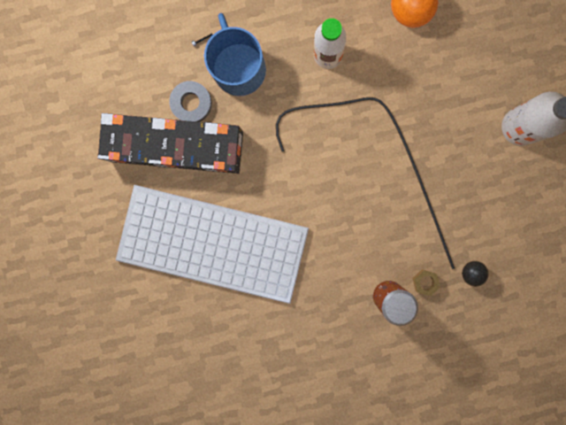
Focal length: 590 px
> Could you check if the mug seen at [234, 59] is closer to the camera than 0.4 m?
no
> Report the depth value at the bottle seen at [329, 43].
around 0.881 m
> From where this photo was taken, how far away is the ball seen at [475, 274]?
around 0.945 m
